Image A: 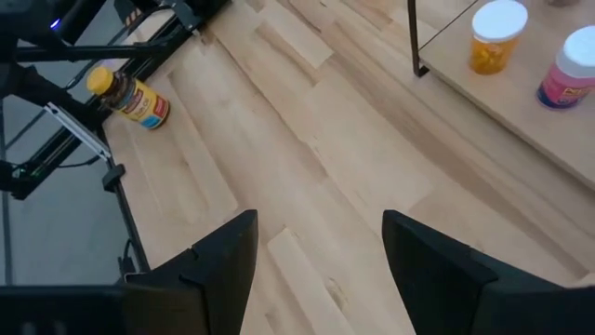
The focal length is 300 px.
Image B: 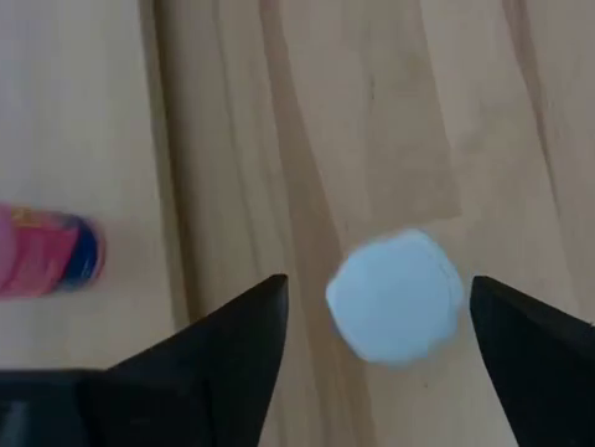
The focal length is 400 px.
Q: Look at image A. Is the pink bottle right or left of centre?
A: right
